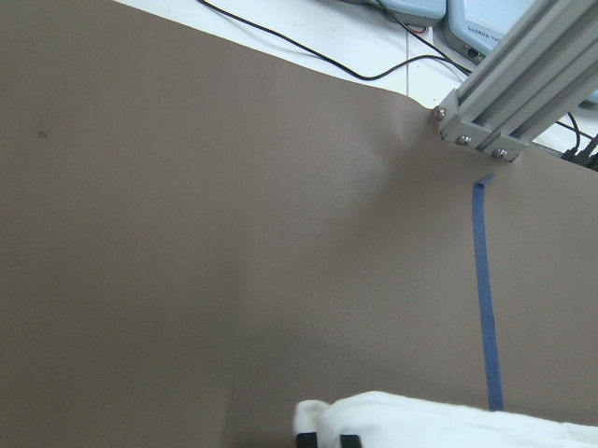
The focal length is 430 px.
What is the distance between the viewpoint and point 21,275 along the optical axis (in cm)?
19.8

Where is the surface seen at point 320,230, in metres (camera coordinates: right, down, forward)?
(0.012, 0.002, 0.260)

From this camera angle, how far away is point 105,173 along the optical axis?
0.233 meters

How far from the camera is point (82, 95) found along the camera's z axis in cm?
25.0

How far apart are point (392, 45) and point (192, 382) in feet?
1.476

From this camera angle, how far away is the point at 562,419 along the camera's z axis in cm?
25.4

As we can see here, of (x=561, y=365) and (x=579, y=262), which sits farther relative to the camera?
(x=579, y=262)

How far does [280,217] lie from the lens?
0.255 m

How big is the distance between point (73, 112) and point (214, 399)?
0.174 metres

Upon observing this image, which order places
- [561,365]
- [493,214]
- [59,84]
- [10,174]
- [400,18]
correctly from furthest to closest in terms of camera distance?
[400,18]
[493,214]
[561,365]
[59,84]
[10,174]

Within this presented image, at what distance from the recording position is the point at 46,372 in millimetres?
184

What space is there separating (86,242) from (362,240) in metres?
0.152

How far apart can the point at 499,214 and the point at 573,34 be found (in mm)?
122

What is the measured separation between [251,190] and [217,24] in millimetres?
247

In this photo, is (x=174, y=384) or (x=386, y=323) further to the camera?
(x=386, y=323)

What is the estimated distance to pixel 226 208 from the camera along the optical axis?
24.7 centimetres

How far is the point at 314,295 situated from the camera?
239mm

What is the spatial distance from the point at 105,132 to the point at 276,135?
0.333 feet

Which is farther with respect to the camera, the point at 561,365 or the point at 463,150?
the point at 463,150

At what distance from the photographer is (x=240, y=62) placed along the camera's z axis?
30.1 cm

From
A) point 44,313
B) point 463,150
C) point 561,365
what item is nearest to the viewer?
point 44,313

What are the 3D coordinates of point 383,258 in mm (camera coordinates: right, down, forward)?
(51, 19, 265)

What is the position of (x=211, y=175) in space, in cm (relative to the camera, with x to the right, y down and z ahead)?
(-5.1, -3.0, 25.4)
